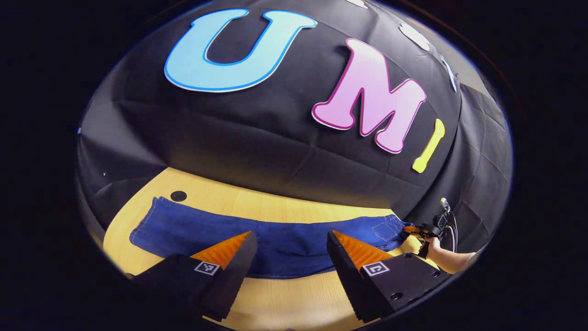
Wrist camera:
Do you have the jeans in sight? Answer yes or no.
Yes.
What's the length of the vector from point column 338, row 251 to the pale wooden counter @ column 285, row 207? No need to be exact.
38 cm.
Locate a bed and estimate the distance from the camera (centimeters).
No bed in view, so I can't say.
